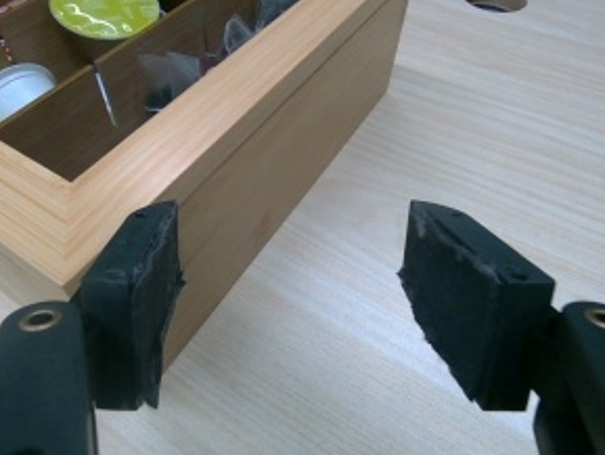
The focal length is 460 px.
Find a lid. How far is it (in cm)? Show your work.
Position in the image: (103, 7)
Endpoints: (51, 6), (158, 6)
Size in the image = 158 - 51 = 107 px
Actual size: about 5.2 cm
Depth = focal length * actual size / size in the image = 460 * 5.2 / 107 = 22.4 cm
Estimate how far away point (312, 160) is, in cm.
22.2
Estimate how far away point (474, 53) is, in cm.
31.9
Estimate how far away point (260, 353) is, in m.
0.182
